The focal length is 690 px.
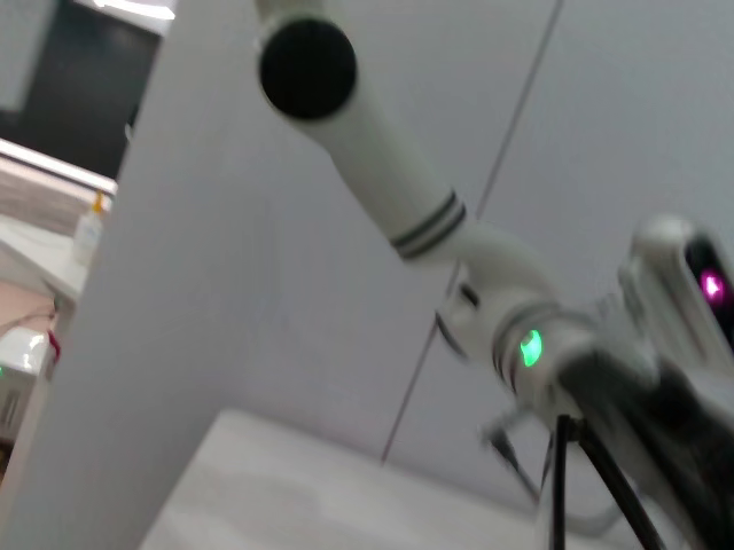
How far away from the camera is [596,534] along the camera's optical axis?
0.843 metres

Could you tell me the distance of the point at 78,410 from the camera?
2.576 feet

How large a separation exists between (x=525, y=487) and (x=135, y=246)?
52.4cm

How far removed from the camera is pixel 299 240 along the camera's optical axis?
2.531 feet

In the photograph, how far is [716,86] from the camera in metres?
0.775

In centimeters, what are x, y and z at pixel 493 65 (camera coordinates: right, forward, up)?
(12.9, 75.6, 23.0)

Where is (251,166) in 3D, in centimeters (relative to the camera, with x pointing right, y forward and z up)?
(-13.4, 75.6, 12.1)

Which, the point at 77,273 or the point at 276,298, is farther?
the point at 77,273

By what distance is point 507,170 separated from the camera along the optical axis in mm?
773

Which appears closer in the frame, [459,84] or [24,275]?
[459,84]

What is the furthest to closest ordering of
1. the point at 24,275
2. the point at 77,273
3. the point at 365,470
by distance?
the point at 24,275 → the point at 77,273 → the point at 365,470

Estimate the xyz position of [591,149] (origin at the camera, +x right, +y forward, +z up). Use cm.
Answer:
(24.0, 77.6, 14.2)

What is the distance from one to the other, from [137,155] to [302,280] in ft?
0.726

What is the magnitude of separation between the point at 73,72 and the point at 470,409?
10.567 feet

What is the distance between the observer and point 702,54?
0.769 m

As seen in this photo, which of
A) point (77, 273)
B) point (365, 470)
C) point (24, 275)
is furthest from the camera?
point (24, 275)

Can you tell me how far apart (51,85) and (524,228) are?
3246mm

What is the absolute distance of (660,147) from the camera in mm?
781

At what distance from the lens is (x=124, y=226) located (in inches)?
29.89

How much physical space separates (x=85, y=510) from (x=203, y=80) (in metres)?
0.501

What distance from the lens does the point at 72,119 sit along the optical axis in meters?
3.414

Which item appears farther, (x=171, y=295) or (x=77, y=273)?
(x=77, y=273)

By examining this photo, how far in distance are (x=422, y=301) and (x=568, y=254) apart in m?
0.174
